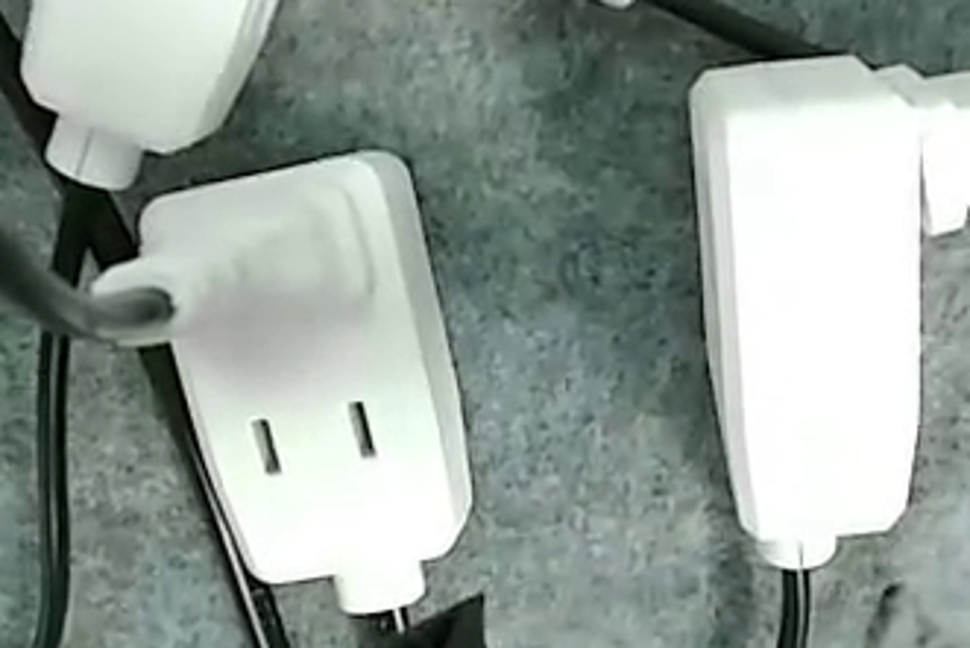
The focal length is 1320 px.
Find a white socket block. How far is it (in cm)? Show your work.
Location: (317, 373)
Edges: (268, 173), (368, 614)
Size in pixels = √((368 - 268)² + (614 - 173)²) = 452 px
True size ≈ 5.7 cm
Depth = focal length · true size / size in pixels = 1320 · 5.7 / 452 = 16.6 cm
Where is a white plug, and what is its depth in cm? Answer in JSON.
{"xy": [813, 321], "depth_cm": 13.5}
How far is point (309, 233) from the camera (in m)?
0.139
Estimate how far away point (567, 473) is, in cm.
17.4
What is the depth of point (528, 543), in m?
0.178
